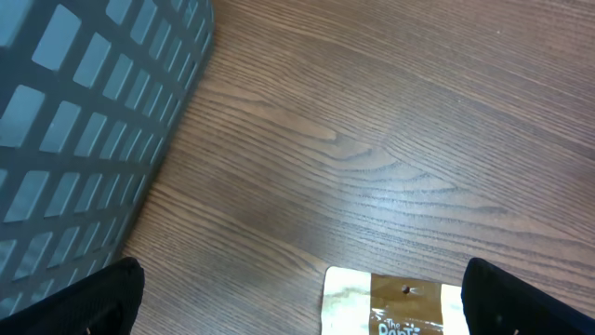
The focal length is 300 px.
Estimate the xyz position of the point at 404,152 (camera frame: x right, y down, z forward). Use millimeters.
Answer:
(109, -17, 310)

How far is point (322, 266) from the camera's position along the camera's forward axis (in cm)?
30.1

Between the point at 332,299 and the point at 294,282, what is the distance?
40mm

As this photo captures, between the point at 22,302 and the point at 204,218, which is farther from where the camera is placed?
the point at 204,218

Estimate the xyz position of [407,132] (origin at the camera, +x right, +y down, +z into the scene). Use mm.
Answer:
(113, -37, 311)

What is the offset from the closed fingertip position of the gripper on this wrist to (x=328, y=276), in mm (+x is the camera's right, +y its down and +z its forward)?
(31, 74, 204)

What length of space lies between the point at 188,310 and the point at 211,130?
183 mm

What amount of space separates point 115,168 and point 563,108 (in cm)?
43.1

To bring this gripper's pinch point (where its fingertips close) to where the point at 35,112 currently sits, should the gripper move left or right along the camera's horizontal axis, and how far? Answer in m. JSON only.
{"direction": "left", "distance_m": 0.129}

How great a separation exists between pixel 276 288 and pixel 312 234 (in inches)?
2.50

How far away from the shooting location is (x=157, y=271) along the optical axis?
0.995ft

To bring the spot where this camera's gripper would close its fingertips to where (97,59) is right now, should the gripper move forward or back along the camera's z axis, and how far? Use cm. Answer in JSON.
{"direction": "forward", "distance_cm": 7.7}

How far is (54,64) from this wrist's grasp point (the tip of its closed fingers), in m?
0.155

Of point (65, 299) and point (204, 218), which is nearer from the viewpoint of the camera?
point (65, 299)

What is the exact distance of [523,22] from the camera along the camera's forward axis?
31.9 centimetres

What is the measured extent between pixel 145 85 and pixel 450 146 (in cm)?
28.8

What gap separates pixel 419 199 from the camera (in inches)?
12.02

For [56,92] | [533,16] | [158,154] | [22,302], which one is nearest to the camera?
[56,92]

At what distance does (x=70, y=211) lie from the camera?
0.658ft

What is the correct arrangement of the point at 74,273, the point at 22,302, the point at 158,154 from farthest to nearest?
the point at 158,154
the point at 74,273
the point at 22,302

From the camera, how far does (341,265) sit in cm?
30.1

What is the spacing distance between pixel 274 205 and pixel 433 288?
0.178 metres

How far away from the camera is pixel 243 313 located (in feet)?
0.980

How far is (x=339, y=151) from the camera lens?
0.311 metres

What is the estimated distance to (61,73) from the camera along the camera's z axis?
0.501 feet

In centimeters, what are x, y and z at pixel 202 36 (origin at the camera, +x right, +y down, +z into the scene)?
(-9.3, -12.7, 29.0)

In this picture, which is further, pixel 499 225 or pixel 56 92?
pixel 499 225
